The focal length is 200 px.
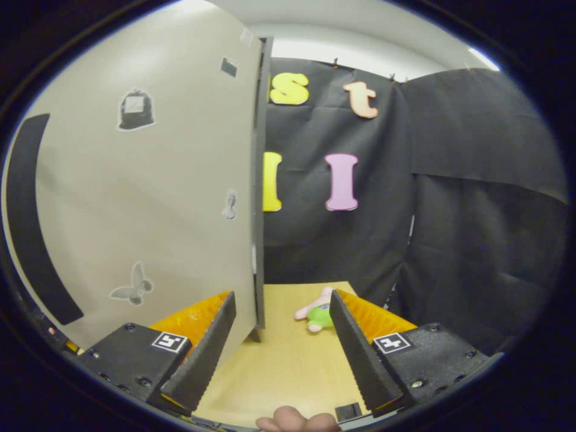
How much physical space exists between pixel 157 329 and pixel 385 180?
94.4 cm

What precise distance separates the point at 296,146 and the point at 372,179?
0.378 meters

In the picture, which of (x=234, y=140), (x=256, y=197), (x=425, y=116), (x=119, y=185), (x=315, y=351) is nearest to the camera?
(x=119, y=185)

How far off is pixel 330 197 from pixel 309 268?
1.261ft

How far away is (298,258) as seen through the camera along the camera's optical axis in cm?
85.9

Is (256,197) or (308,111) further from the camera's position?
(308,111)

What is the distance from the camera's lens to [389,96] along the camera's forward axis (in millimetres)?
731

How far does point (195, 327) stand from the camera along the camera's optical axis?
85 mm

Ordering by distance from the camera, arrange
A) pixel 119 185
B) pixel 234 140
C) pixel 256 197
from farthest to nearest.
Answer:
pixel 256 197, pixel 234 140, pixel 119 185

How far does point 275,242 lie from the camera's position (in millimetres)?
846

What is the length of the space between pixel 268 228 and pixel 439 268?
0.859 m

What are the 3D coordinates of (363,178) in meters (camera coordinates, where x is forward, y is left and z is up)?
(0.803, -0.338, 0.191)

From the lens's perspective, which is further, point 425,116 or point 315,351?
point 425,116

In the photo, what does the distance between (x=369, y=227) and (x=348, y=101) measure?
27.73 inches

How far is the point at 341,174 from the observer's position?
79.9 cm

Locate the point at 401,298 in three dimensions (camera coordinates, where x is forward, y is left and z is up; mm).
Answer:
(882, -665, -536)

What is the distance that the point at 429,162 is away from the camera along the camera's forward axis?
28.08 inches

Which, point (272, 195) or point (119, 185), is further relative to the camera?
point (272, 195)

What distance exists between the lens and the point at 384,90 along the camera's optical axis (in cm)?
72.9

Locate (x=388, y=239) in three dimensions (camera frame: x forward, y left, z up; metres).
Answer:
(0.853, -0.497, -0.126)

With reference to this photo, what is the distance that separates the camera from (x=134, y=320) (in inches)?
4.34

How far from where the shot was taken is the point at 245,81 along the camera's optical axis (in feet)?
0.742

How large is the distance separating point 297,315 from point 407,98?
4.253ft
